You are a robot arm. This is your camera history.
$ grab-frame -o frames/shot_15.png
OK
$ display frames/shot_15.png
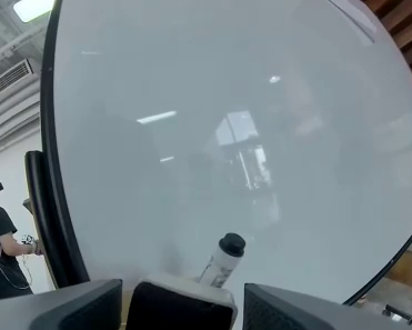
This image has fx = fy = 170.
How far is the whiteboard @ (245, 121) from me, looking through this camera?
around 7.5 inches
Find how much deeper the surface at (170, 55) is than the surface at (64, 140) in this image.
around 1.8 inches
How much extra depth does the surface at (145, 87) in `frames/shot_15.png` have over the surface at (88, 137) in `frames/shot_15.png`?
around 1.0 inches
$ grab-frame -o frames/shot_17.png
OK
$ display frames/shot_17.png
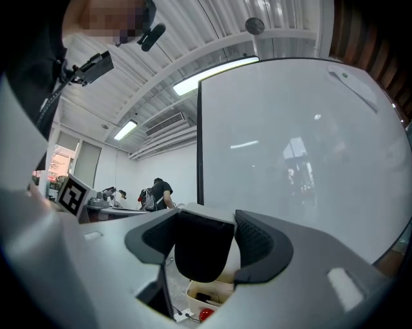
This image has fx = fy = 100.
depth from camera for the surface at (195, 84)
around 43.1 inches
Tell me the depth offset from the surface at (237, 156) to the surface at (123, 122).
around 69.1 inches
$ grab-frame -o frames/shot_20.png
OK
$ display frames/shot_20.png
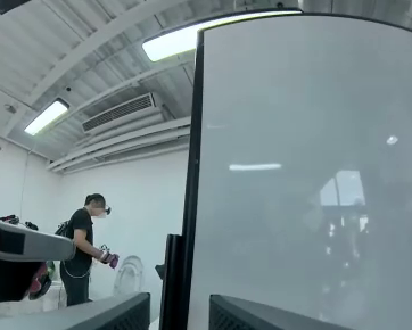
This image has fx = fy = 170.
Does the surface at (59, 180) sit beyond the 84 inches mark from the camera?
yep
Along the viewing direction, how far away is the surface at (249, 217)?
around 8.6 inches
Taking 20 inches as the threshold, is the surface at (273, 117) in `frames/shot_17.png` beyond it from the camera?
nope
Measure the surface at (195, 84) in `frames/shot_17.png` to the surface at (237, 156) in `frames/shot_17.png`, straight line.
around 53.9 inches
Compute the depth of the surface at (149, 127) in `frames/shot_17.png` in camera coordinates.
around 93.4 inches
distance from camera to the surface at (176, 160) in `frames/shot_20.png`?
around 96.8 inches
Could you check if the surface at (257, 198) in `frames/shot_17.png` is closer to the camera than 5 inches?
nope
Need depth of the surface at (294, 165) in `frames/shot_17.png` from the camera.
around 7.1 inches
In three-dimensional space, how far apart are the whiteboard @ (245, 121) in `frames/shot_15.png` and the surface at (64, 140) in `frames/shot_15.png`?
around 7.7 inches
